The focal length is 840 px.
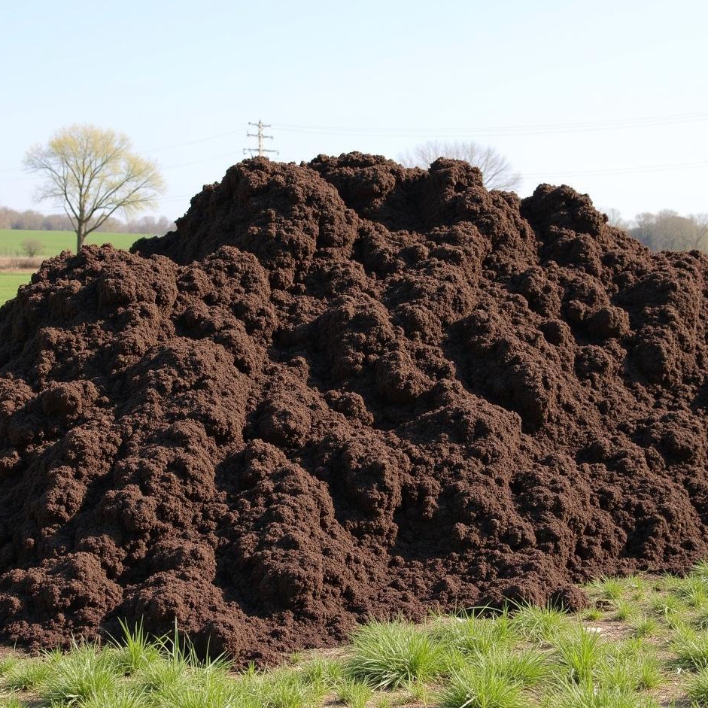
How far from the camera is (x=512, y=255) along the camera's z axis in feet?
25.9

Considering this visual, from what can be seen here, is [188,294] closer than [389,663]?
No

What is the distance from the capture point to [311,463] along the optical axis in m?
5.73

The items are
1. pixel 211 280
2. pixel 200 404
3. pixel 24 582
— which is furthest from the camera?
pixel 211 280

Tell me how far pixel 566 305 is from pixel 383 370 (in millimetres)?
2077

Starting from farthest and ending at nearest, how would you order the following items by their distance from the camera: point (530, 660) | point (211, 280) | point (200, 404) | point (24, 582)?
1. point (211, 280)
2. point (200, 404)
3. point (24, 582)
4. point (530, 660)

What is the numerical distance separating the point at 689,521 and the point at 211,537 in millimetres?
3446

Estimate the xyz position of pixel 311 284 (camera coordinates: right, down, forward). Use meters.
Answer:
(-0.37, -0.61, 7.34)

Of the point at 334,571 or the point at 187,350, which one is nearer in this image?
the point at 334,571

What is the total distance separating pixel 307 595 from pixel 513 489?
1.82 metres

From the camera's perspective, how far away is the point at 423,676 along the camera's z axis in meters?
4.01

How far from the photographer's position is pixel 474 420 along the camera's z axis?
19.8 feet

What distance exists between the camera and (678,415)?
270 inches

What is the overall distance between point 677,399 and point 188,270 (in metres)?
4.26

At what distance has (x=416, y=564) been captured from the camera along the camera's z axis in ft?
17.5

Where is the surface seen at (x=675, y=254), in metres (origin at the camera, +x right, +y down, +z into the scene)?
(3.35, -1.04, 8.83)

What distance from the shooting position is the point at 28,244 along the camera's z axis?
67.1 meters

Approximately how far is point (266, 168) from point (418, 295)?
2.16m

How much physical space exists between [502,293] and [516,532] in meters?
2.58

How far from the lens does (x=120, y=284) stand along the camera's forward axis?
652 centimetres

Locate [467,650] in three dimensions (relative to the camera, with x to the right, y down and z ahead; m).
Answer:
(0.57, 1.49, 4.24)

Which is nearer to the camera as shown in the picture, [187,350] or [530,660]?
[530,660]

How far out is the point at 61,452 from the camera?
18.1 ft
